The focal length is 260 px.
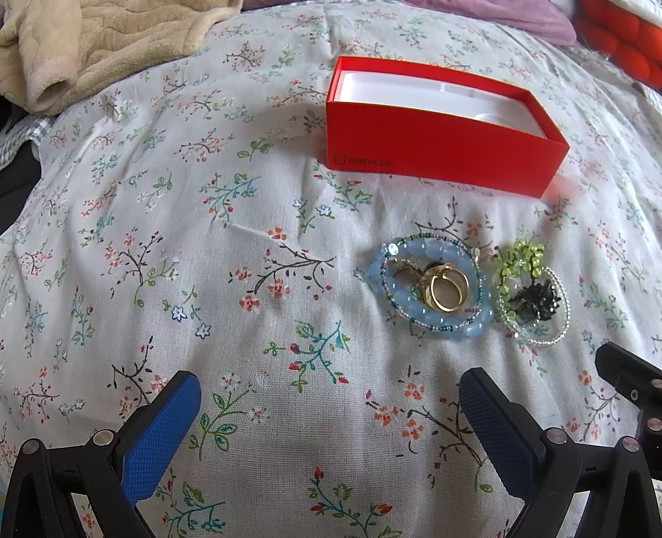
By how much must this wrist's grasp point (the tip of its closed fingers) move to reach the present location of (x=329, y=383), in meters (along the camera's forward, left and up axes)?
(0.009, 0.001, -0.016)

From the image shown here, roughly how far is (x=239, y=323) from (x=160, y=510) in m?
0.116

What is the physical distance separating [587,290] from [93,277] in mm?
365

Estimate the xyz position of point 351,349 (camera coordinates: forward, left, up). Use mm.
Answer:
(151, -10, -36)

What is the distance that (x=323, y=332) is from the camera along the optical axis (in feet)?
0.507

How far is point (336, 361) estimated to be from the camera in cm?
14.7

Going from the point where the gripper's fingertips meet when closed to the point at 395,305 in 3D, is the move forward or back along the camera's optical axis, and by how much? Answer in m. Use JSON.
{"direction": "forward", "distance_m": 0.034}

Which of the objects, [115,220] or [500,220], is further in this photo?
[115,220]

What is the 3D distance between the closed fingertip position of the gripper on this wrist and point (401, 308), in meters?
0.054

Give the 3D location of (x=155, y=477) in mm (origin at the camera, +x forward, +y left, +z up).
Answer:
(64, 52, -59)

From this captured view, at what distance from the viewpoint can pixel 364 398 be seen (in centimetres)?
13.7

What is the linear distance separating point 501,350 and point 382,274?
8.1 centimetres

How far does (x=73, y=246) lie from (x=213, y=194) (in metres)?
0.155

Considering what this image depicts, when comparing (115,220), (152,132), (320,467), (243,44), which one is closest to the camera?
(320,467)

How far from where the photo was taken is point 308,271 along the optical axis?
171 mm

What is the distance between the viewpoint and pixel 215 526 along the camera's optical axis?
0.333 ft

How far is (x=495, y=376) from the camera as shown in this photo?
0.138m

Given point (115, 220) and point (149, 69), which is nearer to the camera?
point (115, 220)

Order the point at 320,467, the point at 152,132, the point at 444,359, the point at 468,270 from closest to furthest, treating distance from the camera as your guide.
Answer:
the point at 320,467, the point at 444,359, the point at 468,270, the point at 152,132

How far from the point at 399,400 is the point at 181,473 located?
116 millimetres

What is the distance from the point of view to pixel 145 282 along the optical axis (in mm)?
169

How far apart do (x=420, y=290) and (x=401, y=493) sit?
11.0 cm

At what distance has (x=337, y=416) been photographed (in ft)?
0.431

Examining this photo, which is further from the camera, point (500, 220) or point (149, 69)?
point (149, 69)

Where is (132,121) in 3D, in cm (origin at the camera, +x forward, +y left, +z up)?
(31.5, 27.9, 22.0)

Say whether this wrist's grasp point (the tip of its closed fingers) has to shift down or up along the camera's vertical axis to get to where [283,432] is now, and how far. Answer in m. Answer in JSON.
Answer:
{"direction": "down", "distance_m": 0.036}

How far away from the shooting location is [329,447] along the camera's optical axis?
0.123 metres
